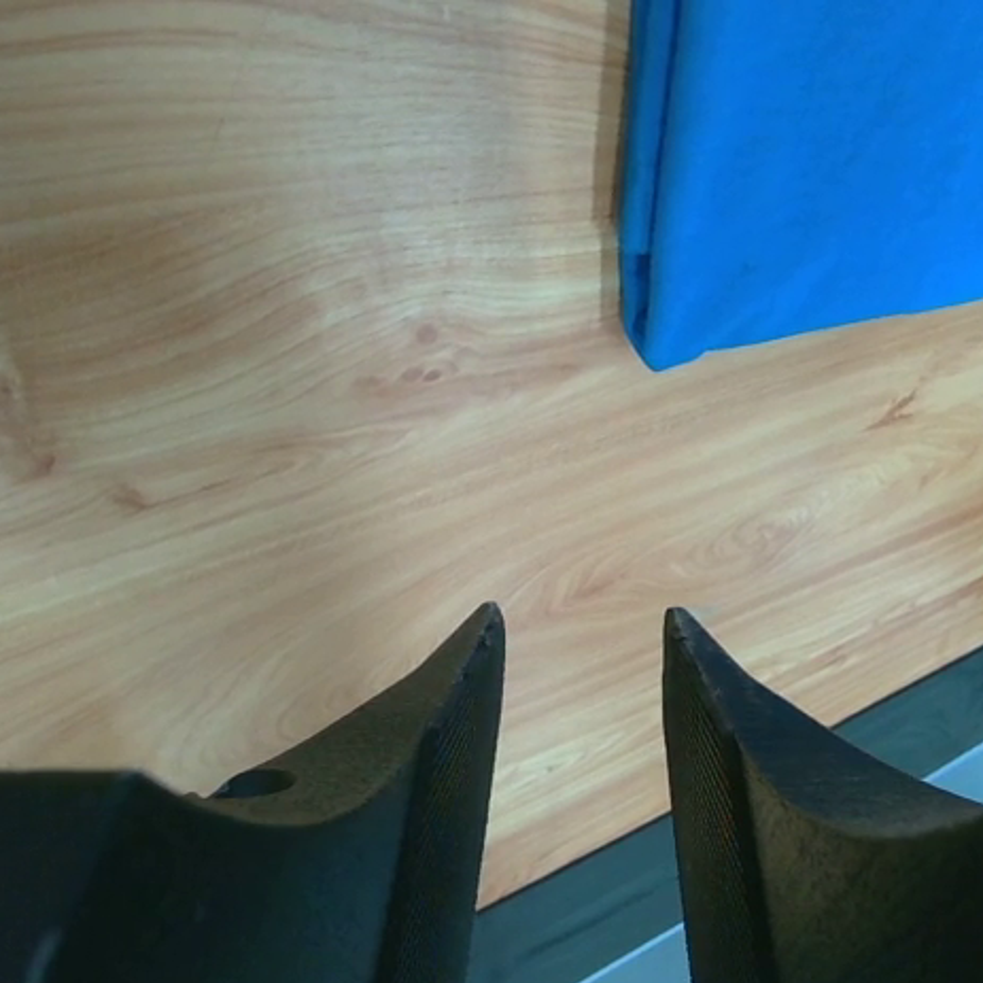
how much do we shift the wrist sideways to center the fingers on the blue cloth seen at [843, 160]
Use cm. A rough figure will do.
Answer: It comes to 7 centimetres to the right.
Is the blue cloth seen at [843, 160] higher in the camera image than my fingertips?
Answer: Yes.
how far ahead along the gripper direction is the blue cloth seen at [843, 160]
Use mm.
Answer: About 127 millimetres along the axis.
